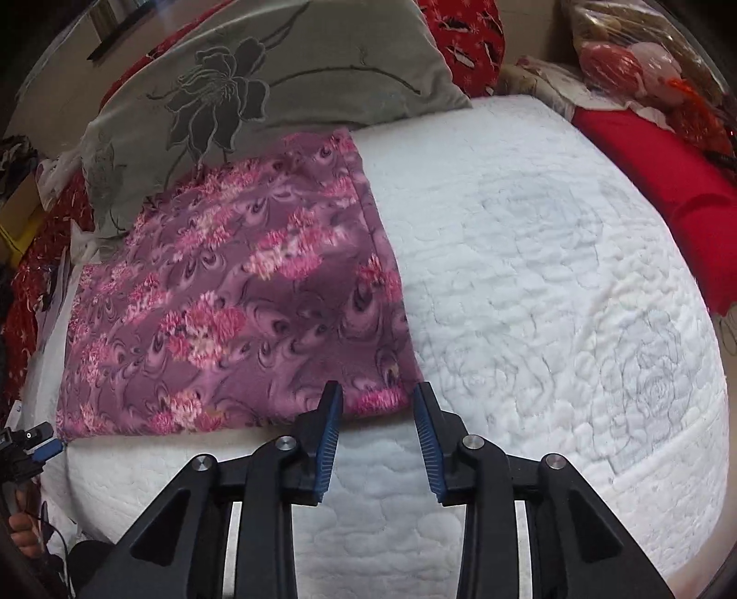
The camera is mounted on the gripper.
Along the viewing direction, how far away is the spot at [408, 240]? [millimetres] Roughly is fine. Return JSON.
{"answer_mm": 186}
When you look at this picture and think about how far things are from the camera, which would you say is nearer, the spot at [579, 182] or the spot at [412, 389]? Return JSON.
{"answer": "spot at [412, 389]"}
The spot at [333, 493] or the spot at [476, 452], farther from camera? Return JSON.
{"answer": "spot at [333, 493]"}
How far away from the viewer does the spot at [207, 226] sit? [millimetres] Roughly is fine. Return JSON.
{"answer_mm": 199}
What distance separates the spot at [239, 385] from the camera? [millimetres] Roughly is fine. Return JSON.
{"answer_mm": 142}
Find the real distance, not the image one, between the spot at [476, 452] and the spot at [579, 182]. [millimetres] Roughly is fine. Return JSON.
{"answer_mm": 249}
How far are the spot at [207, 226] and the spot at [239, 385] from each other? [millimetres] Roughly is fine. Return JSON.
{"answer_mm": 141}
